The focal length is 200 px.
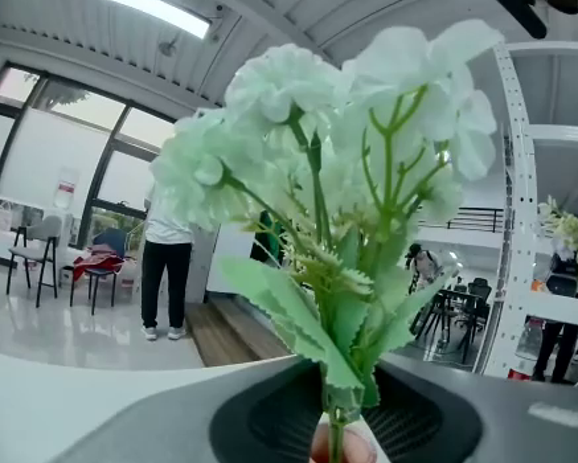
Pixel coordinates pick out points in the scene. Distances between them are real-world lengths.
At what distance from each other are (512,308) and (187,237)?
2.036 metres

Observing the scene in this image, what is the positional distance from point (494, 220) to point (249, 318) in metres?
6.657

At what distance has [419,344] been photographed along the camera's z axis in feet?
6.238

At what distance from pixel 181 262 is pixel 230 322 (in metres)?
0.760

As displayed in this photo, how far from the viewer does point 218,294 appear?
9.211ft

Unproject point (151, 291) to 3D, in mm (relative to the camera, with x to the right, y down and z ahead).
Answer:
(-1257, 499, 1649)

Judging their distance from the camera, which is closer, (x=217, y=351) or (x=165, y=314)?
(x=217, y=351)

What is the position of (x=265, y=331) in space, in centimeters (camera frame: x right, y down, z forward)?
(-26.8, 98.8, 187.6)

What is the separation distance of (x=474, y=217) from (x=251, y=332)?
6.585 meters

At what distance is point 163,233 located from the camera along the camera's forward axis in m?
1.629

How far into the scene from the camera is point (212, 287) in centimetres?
267.7

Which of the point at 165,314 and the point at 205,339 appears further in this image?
the point at 165,314

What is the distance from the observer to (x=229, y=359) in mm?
1371

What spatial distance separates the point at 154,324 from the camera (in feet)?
5.355

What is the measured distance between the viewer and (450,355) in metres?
1.589

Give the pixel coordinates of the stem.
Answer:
(335,405)

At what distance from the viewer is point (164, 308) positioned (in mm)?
2189
